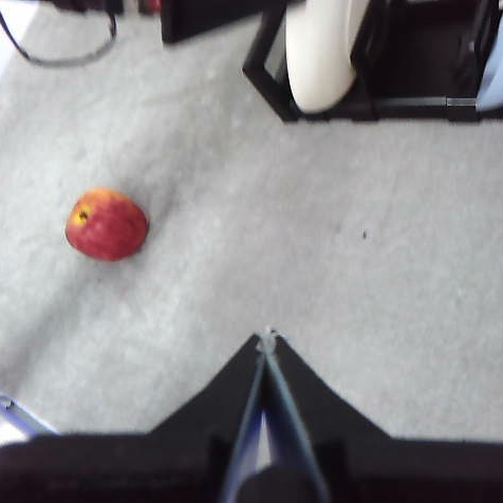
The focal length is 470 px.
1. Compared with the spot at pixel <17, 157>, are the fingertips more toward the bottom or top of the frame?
bottom
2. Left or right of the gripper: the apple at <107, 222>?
left
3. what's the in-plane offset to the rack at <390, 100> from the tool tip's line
100 mm to the right, then 46 mm up
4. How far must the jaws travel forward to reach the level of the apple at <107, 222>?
about 327 mm
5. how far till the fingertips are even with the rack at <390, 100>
about 300 mm
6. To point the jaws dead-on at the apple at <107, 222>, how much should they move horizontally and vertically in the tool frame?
158 mm to the left, then 68 mm down
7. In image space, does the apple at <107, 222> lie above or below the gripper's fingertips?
above
